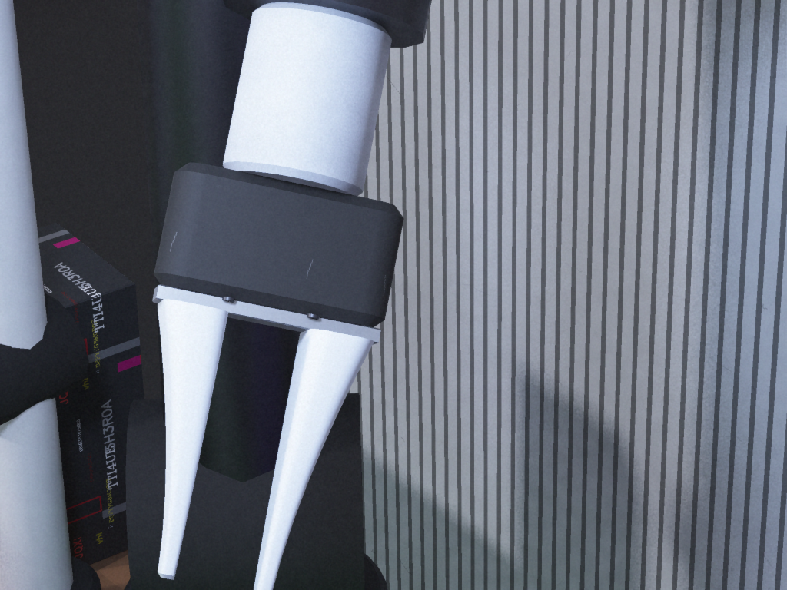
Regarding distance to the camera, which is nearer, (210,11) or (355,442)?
(210,11)

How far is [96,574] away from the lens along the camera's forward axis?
1.383m

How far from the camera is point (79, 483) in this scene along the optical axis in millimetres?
1415

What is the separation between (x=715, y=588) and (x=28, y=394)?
17.54 inches

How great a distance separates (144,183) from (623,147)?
2.356 m

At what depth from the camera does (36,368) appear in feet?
4.202

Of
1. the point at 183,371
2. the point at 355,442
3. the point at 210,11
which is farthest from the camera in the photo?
the point at 355,442

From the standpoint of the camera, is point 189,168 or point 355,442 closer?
point 189,168

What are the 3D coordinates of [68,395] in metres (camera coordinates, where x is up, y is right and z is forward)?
(-0.054, -0.175, 1.386)

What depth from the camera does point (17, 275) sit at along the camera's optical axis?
4.127 ft

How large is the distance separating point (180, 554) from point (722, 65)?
37.9cm

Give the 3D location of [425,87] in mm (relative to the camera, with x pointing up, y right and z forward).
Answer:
(127, 20, 1582)

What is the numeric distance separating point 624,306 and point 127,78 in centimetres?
265.2

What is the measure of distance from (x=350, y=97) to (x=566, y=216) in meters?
0.512

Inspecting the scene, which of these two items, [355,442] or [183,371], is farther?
[355,442]

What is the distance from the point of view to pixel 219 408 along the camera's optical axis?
49.76 inches

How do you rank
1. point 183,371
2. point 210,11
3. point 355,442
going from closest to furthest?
point 183,371, point 210,11, point 355,442

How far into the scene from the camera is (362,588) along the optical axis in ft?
4.261

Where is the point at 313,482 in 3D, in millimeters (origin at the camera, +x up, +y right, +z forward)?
(-93, -40, 1279)

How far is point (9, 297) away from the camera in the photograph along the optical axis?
1261 millimetres

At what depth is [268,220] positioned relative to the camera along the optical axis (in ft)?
3.305

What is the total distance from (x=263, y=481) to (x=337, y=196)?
0.298 metres

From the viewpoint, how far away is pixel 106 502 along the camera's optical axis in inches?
56.38
